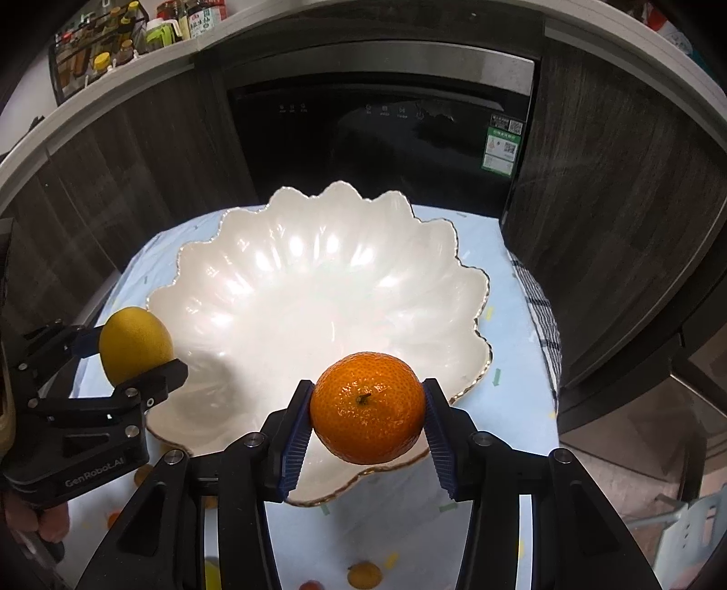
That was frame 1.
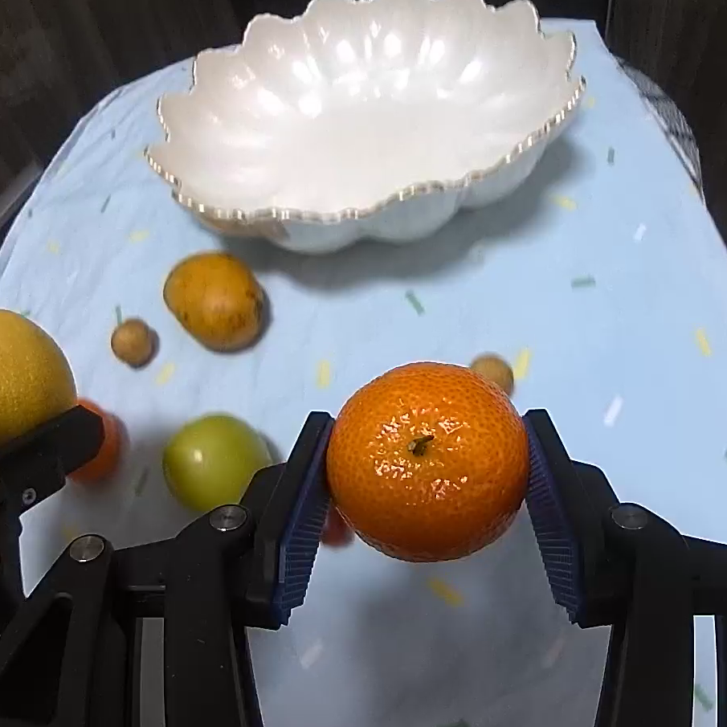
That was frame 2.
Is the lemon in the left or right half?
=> left
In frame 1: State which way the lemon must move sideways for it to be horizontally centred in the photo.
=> right
